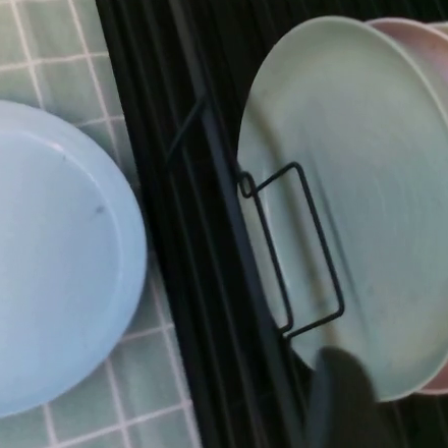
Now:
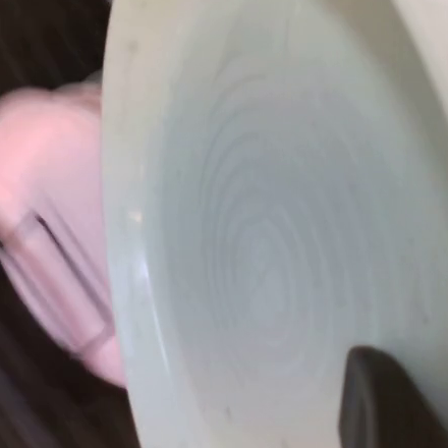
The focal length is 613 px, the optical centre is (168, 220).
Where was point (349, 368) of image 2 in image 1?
on the gripper
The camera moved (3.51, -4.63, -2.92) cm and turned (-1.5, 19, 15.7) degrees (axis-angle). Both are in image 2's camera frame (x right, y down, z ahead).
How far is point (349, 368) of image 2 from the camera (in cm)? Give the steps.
Same point in image 1: it moves with the camera, so can't triangulate
Depth by eye ≈ 10.9 cm
